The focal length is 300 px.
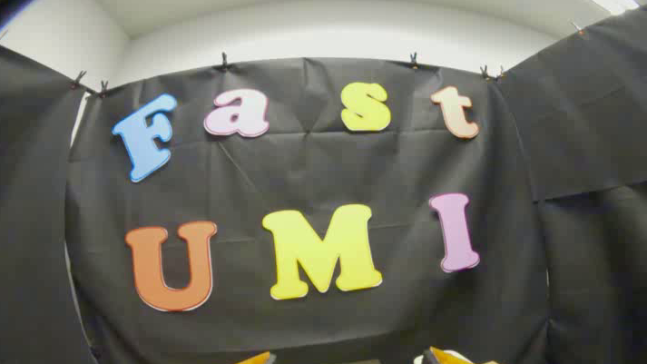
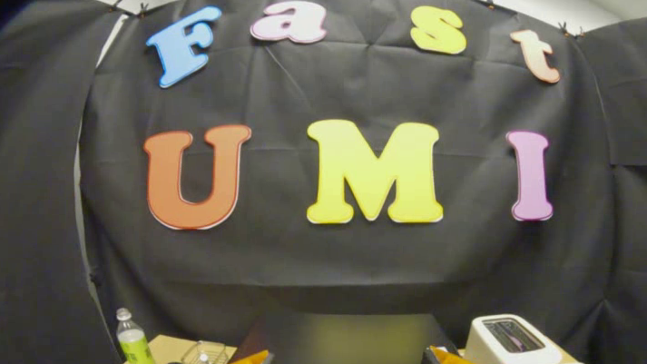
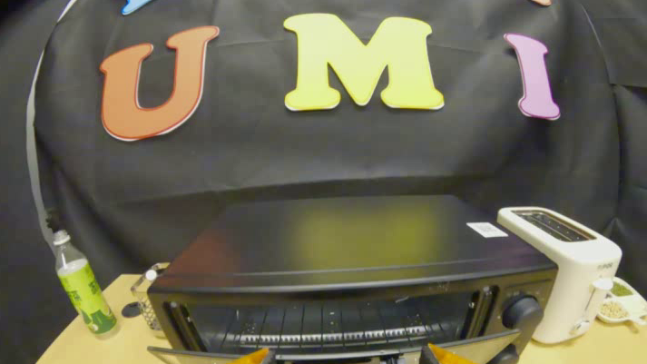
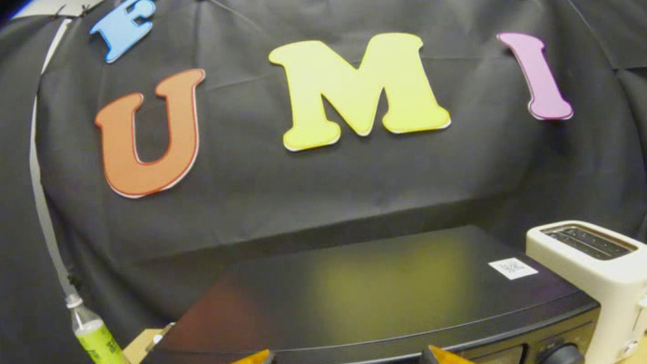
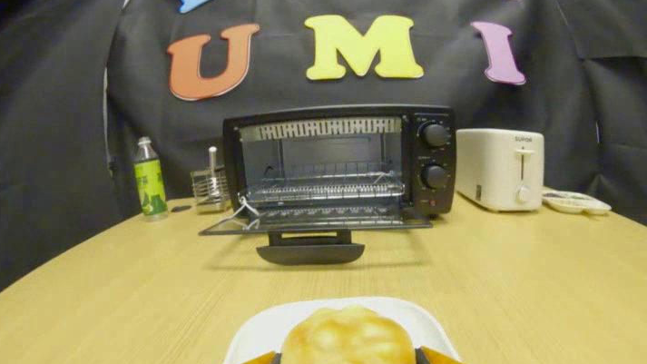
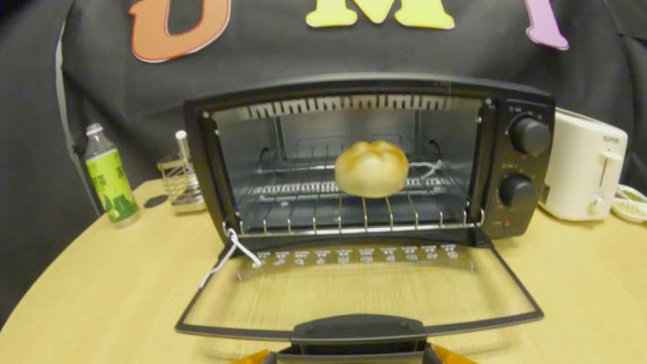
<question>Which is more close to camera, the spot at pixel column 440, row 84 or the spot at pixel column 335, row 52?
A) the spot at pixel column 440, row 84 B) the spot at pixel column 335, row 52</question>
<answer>A</answer>
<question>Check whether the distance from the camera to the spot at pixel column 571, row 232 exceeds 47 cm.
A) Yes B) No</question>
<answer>B</answer>
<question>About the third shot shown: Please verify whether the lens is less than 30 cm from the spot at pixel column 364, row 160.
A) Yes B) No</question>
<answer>B</answer>
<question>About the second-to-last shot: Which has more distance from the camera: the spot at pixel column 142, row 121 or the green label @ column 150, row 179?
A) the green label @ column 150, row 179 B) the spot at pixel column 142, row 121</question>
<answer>B</answer>
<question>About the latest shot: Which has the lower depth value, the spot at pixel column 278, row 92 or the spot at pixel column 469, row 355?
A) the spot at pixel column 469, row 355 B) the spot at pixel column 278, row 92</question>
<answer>A</answer>
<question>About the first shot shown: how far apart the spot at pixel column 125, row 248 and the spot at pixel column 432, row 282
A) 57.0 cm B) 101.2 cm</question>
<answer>B</answer>
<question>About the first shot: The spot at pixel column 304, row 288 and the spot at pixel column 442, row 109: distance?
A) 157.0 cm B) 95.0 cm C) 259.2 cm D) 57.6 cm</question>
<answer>B</answer>
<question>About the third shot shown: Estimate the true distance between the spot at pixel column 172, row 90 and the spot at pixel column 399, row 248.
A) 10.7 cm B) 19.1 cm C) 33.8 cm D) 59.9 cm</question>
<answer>D</answer>
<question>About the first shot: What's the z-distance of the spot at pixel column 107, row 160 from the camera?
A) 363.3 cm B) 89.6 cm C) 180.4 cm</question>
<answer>B</answer>
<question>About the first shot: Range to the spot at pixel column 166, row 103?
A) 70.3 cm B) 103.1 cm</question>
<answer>B</answer>
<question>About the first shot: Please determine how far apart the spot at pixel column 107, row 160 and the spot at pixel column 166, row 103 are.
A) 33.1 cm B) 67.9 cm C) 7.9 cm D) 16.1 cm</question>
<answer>A</answer>
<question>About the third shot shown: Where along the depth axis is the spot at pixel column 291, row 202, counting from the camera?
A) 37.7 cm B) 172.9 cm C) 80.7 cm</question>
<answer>A</answer>
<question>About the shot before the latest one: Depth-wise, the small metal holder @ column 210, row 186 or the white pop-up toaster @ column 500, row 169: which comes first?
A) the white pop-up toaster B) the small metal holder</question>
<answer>A</answer>
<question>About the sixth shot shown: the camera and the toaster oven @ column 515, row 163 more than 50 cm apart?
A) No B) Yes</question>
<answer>A</answer>
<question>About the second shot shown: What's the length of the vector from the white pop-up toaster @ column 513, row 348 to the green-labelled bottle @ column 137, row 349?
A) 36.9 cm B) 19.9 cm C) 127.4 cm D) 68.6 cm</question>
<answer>D</answer>
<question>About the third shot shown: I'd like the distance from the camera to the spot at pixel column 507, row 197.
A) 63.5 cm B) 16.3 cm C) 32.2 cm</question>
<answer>A</answer>
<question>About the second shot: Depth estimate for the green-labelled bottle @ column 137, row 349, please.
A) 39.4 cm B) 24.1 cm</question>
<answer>A</answer>
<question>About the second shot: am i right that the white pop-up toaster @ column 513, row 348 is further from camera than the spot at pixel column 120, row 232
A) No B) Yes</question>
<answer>A</answer>
